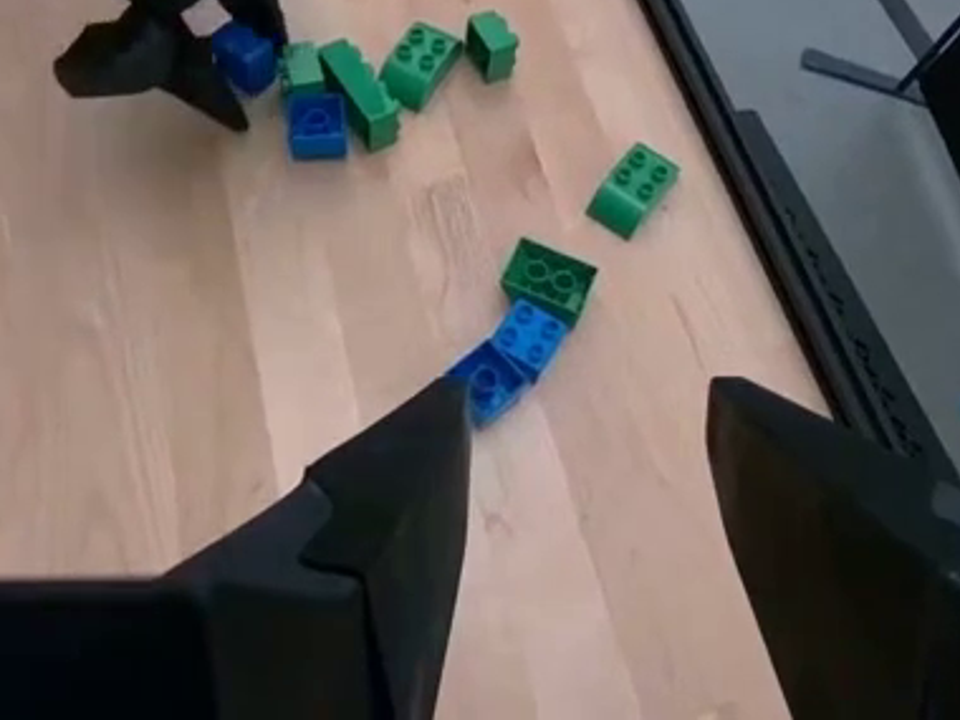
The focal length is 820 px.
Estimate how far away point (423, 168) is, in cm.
49.8
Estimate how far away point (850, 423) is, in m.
0.445
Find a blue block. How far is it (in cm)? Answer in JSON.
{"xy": [317, 112], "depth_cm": 48.3}
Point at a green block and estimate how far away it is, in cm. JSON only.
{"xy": [630, 193], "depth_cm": 48.9}
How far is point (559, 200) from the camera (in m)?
0.500
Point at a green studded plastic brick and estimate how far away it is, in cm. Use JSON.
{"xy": [546, 276], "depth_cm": 45.4}
